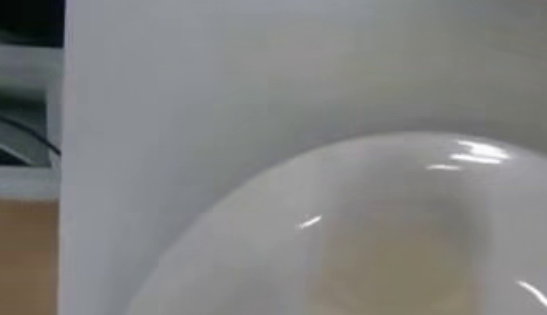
nearer of the spot at (x=97, y=154) and the spot at (x=525, y=183): the spot at (x=525, y=183)
nearer of the spot at (x=58, y=85) and the spot at (x=466, y=75): the spot at (x=466, y=75)
nearer of the spot at (x=94, y=263) and the spot at (x=356, y=205): the spot at (x=356, y=205)
the spot at (x=128, y=227) camera depth: 30.0 cm
3D dist the spot at (x=466, y=75) to the spot at (x=97, y=154): 19.0 cm
